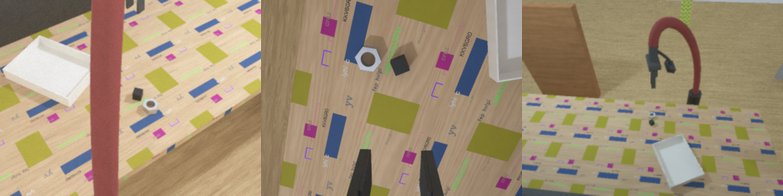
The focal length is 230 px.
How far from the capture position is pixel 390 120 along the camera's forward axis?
445mm

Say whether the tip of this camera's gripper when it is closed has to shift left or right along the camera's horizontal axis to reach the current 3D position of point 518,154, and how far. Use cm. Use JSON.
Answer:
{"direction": "right", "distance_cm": 24.9}

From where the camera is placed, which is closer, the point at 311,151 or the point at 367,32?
the point at 367,32

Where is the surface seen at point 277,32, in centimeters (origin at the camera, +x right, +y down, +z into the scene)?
(-58.6, -33.6, 118.1)

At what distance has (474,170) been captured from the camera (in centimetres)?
47.5

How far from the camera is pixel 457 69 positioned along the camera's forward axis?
0.405 meters

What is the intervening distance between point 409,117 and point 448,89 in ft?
0.293

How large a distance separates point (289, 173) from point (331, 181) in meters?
0.093

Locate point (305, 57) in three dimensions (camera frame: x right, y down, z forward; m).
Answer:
(-0.153, -0.072, 0.410)

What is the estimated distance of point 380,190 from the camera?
50.4 cm

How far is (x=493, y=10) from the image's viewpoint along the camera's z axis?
0.341m

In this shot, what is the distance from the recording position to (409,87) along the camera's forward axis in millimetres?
420

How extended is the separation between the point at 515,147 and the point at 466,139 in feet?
0.317

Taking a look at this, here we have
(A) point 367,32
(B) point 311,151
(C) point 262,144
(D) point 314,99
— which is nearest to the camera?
(A) point 367,32

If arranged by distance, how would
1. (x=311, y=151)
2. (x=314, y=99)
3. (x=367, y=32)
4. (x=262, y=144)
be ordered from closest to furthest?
(x=367, y=32), (x=314, y=99), (x=311, y=151), (x=262, y=144)

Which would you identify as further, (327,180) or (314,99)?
(327,180)

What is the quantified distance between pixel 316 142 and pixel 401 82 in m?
0.213

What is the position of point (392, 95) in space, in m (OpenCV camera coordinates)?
(0.002, -0.005, 0.427)

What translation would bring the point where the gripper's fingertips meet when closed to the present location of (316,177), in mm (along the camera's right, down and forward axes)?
(-164, 137, 385)

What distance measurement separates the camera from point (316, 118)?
0.451 metres

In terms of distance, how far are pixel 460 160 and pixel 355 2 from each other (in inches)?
14.06

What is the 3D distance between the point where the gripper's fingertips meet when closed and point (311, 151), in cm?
40.7

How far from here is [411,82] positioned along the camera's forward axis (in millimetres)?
417

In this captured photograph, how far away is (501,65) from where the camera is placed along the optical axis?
39.6 centimetres

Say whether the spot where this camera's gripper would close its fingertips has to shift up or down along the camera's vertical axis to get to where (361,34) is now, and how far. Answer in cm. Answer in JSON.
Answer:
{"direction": "up", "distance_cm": 14.2}

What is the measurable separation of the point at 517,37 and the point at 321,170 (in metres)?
0.452

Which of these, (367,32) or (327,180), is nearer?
(367,32)
